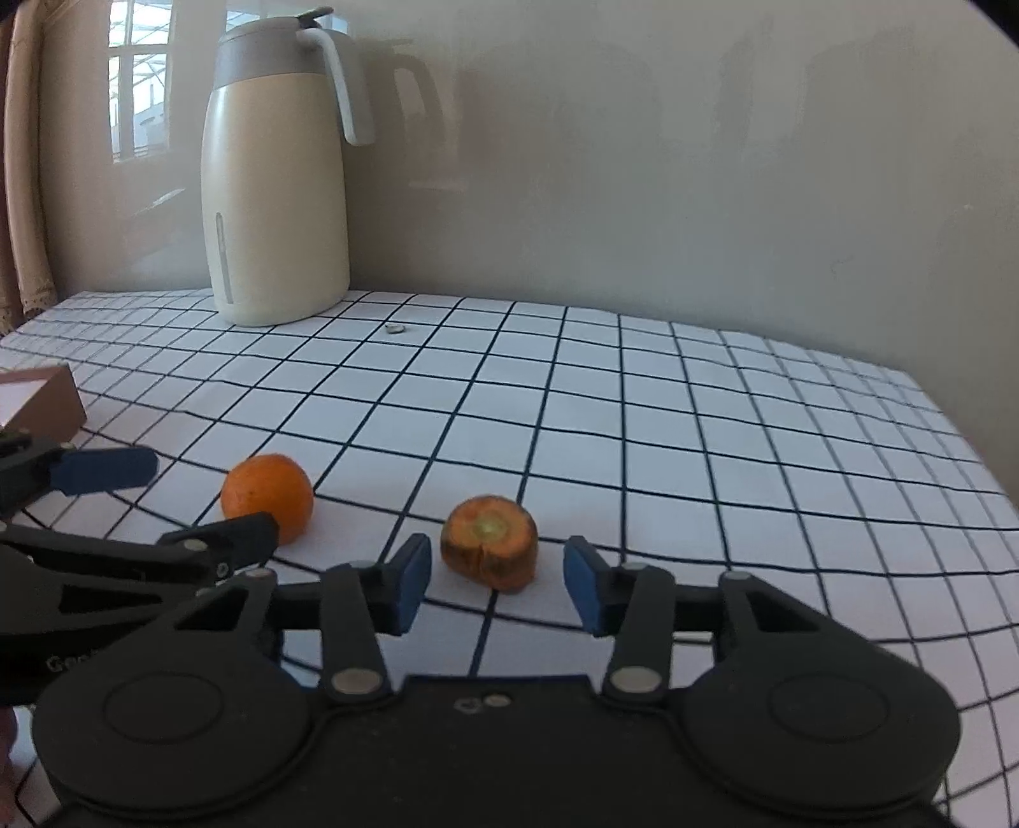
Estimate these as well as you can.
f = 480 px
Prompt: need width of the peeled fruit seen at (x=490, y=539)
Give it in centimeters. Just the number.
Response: 3.5

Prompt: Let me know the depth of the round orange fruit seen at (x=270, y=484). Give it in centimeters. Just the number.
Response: 17.0

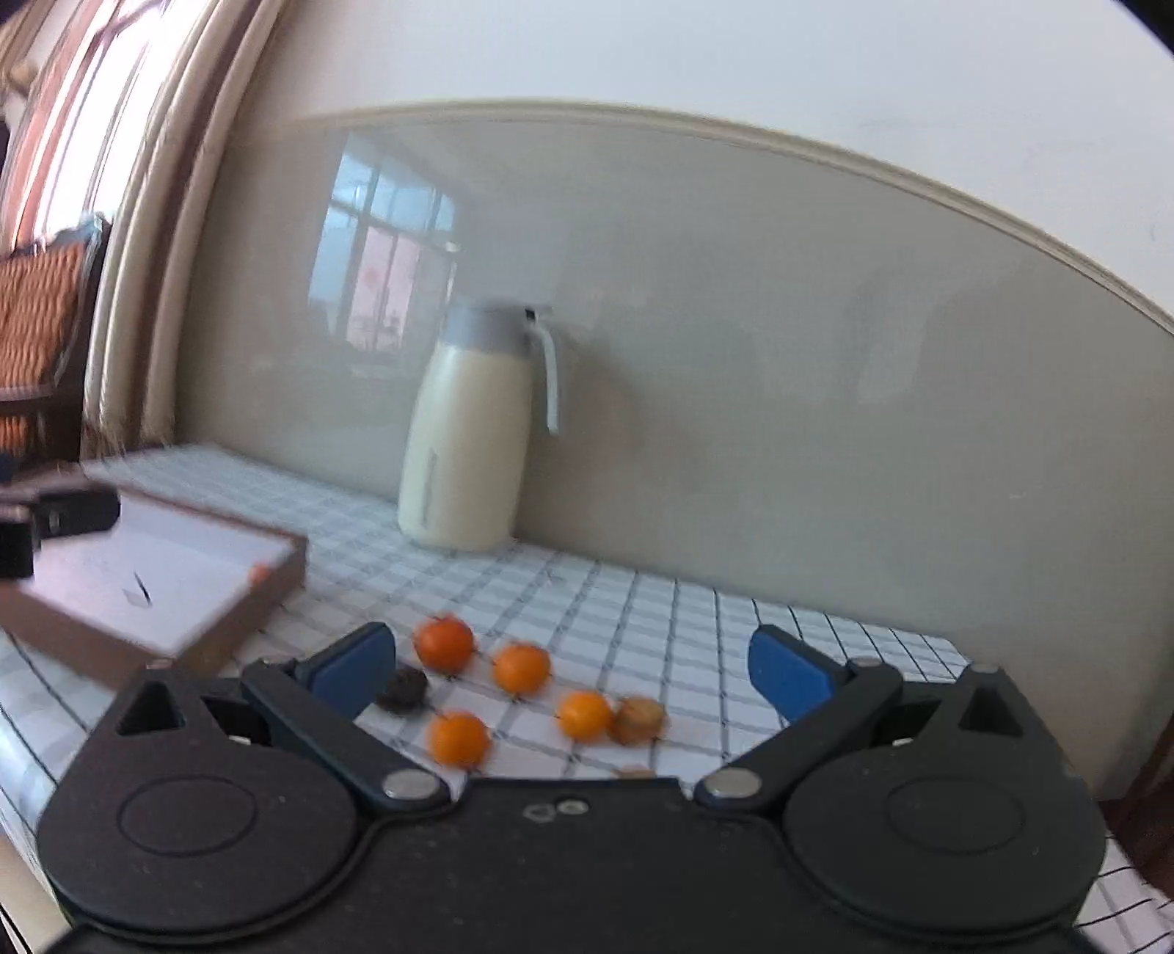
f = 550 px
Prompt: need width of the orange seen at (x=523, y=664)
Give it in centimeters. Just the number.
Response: 3.9

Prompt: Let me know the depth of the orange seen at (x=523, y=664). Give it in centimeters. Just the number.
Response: 35.2

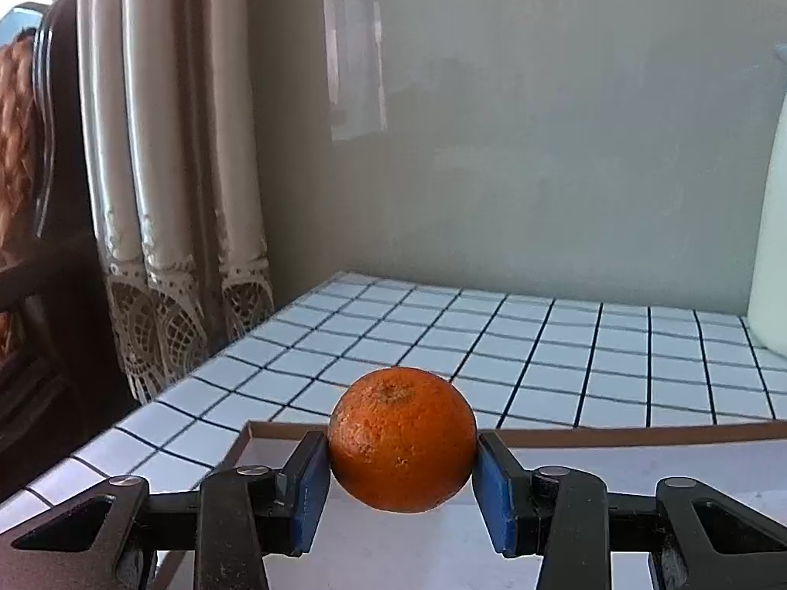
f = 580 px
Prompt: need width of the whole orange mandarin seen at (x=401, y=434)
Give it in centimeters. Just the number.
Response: 3.7

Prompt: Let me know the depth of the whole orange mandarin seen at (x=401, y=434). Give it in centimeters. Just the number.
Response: 13.7

